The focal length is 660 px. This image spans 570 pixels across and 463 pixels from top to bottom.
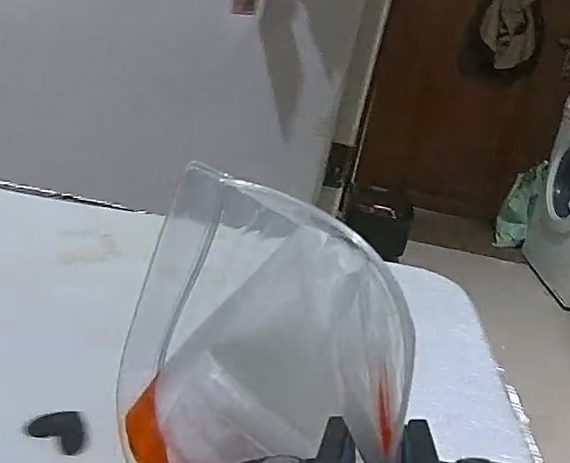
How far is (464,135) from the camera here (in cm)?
305.9

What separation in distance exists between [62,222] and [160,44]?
0.589 m

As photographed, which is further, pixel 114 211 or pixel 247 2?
pixel 247 2

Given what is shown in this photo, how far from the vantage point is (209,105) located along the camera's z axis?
3.258ft

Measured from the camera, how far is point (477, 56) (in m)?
2.936

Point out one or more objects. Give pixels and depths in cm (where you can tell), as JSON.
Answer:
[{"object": "clear bag", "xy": [268, 326]}, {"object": "floor", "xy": [567, 343], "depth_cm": 218.3}]

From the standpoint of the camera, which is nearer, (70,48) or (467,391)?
(467,391)

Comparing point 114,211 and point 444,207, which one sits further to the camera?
point 444,207

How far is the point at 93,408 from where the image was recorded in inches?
10.62

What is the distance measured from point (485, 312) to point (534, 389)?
1.649ft

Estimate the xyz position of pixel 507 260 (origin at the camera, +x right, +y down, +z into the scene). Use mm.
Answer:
(1012, 126, 2894)

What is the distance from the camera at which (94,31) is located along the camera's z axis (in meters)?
0.965

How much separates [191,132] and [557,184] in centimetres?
209.9

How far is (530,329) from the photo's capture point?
225.3 centimetres

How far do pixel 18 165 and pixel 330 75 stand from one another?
1.755 feet

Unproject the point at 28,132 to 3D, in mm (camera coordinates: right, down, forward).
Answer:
(-427, -167, 1026)

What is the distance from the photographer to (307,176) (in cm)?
102.4

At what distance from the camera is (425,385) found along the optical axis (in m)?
0.333
